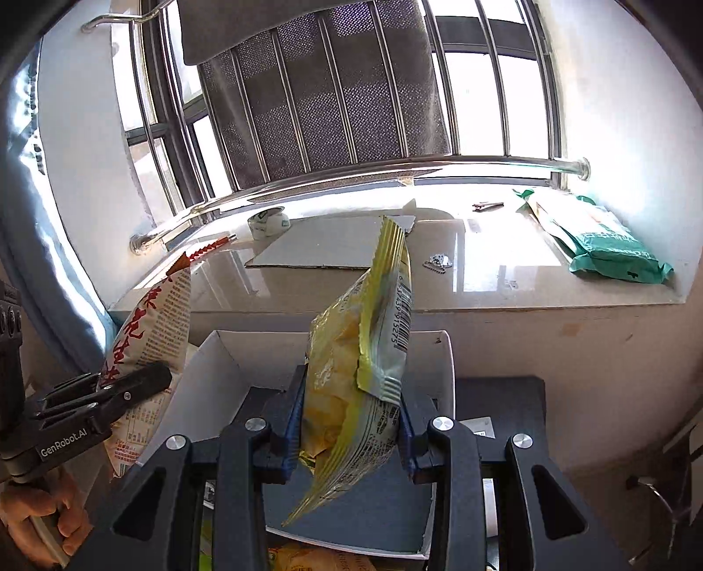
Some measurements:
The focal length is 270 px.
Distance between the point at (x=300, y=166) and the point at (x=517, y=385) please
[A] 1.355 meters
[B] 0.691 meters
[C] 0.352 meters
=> B
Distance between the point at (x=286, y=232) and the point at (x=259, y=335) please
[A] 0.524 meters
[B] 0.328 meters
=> B
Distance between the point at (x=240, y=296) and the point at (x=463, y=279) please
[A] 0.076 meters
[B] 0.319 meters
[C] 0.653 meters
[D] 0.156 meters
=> B
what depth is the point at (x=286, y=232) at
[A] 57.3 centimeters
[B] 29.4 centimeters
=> A
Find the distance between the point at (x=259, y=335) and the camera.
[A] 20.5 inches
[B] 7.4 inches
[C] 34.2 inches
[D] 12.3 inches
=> D
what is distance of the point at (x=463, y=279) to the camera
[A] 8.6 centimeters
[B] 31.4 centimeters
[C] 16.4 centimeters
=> B
